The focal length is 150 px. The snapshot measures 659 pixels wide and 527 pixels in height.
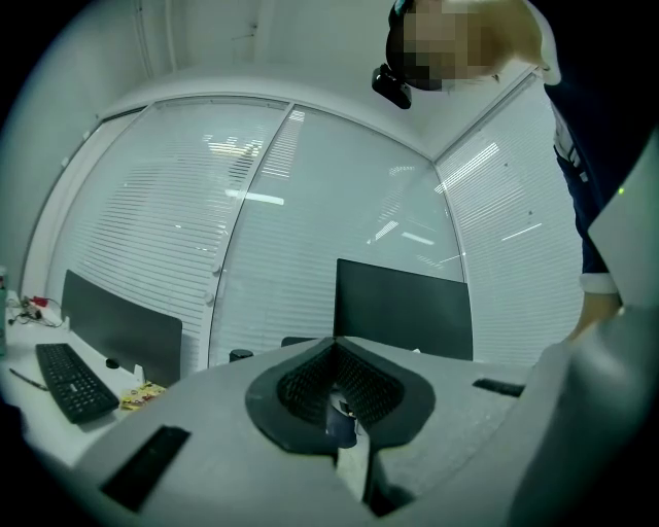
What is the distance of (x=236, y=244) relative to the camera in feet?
1.615

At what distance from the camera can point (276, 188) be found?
0.599m

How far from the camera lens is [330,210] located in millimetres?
649

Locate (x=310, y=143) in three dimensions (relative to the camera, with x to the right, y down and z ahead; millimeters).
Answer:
(-115, -656, 735)

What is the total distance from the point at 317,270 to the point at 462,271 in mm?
958

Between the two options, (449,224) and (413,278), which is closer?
(413,278)

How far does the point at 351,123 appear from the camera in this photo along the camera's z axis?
93.1 centimetres

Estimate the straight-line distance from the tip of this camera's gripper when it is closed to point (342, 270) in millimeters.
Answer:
271

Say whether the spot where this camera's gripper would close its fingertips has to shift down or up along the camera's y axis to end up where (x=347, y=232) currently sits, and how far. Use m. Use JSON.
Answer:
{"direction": "up", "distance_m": 0.179}

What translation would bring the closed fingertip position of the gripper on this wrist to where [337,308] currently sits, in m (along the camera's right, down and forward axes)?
(0.006, 0.053, 0.234)

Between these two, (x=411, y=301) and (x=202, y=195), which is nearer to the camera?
(x=411, y=301)

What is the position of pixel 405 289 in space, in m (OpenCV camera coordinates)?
(0.217, 0.082, 0.426)

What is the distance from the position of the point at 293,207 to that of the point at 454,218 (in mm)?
1116

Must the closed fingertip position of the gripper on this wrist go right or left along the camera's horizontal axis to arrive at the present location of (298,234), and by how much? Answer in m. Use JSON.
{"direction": "left", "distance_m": 0.133}

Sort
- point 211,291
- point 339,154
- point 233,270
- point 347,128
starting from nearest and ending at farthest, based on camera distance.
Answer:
point 211,291
point 233,270
point 339,154
point 347,128

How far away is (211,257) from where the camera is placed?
0.446 meters

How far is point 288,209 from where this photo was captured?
591 millimetres

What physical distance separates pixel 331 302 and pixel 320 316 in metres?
0.063

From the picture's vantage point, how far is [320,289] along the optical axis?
0.549 metres

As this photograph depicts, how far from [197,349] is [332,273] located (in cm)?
52.6

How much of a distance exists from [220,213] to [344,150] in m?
0.743

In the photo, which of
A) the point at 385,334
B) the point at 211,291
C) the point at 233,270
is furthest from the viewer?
the point at 233,270

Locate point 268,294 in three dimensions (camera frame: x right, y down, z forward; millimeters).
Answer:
(-208, 110, 488)

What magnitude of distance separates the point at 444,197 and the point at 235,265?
4.741 ft

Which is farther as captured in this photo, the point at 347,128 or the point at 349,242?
the point at 347,128

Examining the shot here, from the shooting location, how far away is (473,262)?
0.793 m

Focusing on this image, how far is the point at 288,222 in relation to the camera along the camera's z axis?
0.577 meters
